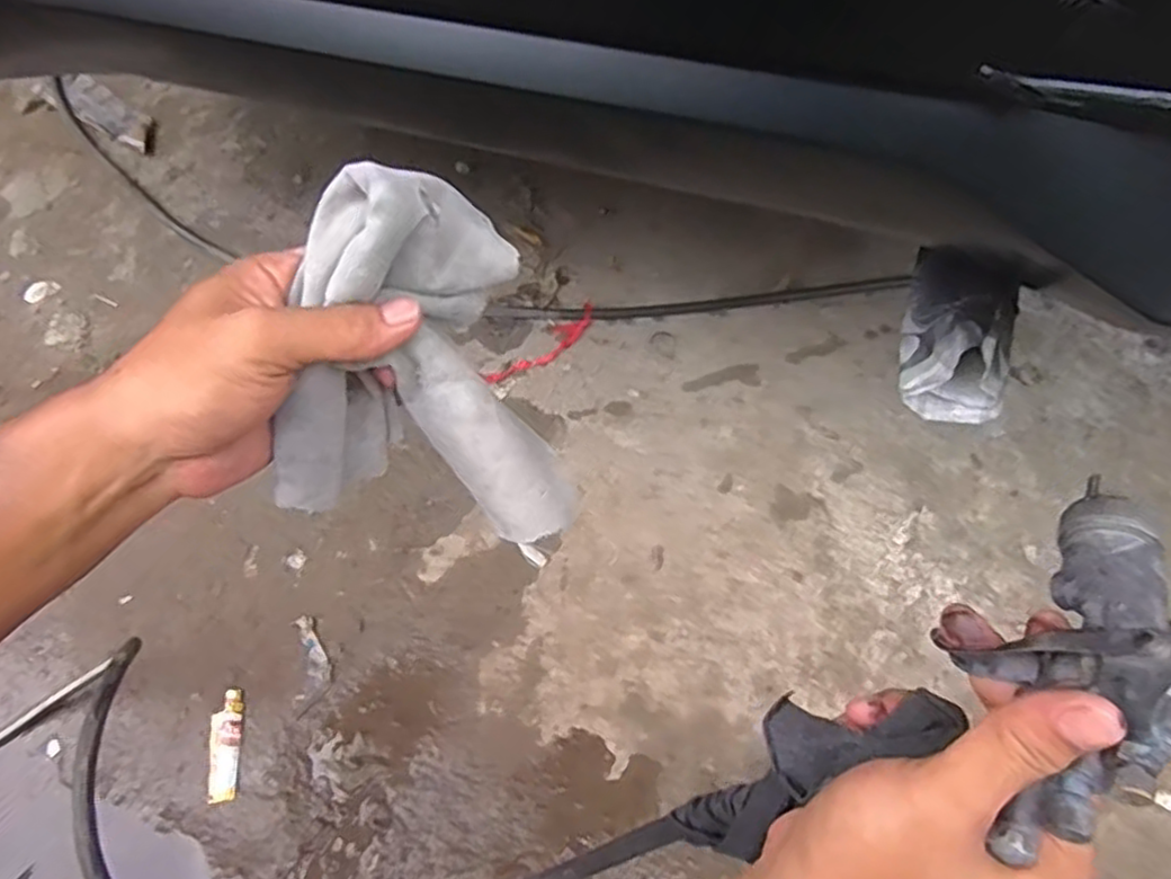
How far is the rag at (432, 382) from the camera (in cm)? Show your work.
Endpoints: (350, 164), (539, 562)
Real size: about 19.6 cm
Size in the image = sqrt((539 - 350)^2 + (562 - 164)^2) = 441 px
Focal length: about 750 px
Depth = focal length * real size / size in the image = 750 * 19.6 / 441 = 33.3 cm
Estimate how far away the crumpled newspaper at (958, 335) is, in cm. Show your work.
Endpoints: (971, 253), (945, 424)
Real size: about 13.8 cm
Size in the image = sqrt((971 - 945)^2 + (424 - 253)^2) = 173 px
Depth = focal length * real size / size in the image = 750 * 13.8 / 173 = 59.8 cm
